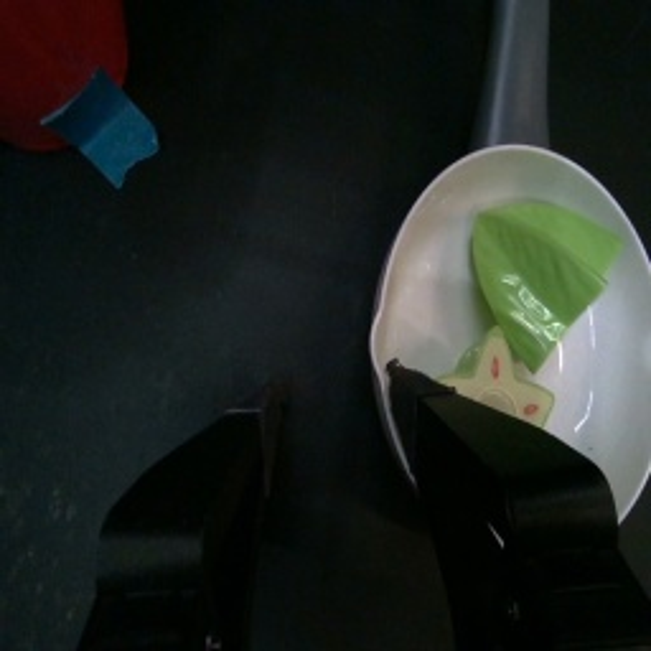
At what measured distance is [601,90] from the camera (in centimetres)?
19.9

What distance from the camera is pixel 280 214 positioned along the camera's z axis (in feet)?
0.547

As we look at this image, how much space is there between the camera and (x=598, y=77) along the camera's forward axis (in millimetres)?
199

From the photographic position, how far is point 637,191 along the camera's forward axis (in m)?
0.196

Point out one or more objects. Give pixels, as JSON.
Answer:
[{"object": "pan", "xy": [446, 242]}]
